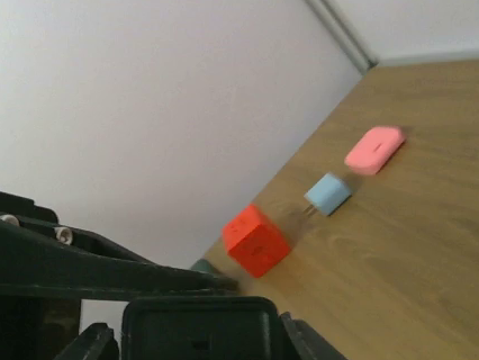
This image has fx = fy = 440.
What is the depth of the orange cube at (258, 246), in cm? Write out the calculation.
Actual size ≈ 7.7 cm
Endpoints: (232, 220), (275, 263)
Apparent size = √((275 − 232)² + (263 − 220)²) = 61 px
Distance from the camera = focal length × actual size / apparent size = 440 × 7.7 / 61 = 55.5 cm
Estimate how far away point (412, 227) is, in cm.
43.1
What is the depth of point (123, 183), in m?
0.72
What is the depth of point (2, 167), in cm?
66.1
